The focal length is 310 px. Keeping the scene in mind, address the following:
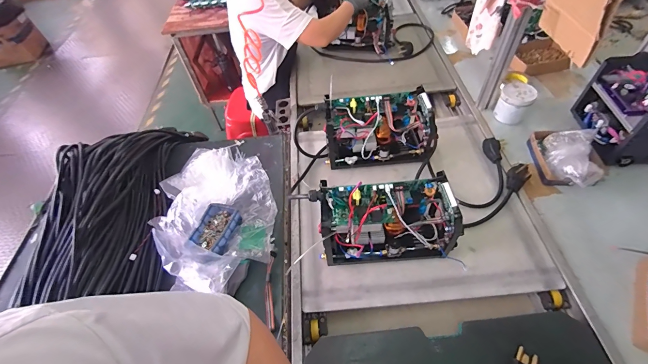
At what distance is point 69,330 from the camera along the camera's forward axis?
0.19 metres

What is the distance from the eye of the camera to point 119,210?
2.828ft

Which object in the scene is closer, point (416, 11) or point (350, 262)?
point (350, 262)

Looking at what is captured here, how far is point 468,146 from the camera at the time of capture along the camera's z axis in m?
0.98

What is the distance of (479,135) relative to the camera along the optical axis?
100.1cm

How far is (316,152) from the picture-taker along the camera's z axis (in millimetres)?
1009

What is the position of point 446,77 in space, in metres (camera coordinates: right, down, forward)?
(0.470, -0.403, 1.202)

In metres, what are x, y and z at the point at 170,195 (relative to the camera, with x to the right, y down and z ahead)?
(-0.460, 0.040, 0.938)

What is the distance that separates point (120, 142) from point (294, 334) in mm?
838

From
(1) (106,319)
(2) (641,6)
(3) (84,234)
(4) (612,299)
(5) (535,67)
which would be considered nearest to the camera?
(1) (106,319)

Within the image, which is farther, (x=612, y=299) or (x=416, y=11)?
(x=416, y=11)

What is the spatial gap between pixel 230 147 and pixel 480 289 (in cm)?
83.1

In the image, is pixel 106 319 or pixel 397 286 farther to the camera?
pixel 397 286

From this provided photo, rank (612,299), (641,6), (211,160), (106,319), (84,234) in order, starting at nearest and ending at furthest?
(106,319), (612,299), (84,234), (211,160), (641,6)

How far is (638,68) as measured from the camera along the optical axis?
878 mm

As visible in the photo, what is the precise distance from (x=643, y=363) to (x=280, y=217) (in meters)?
0.83

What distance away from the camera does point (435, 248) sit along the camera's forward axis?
0.75 metres

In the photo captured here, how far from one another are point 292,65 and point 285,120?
318mm

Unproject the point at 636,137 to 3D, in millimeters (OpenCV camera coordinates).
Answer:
(798, -113, 797)

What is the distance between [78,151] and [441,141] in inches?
47.31

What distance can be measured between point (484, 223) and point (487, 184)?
13.1 centimetres

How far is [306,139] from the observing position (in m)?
1.06

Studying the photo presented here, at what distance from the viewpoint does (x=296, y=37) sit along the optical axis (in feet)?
3.53
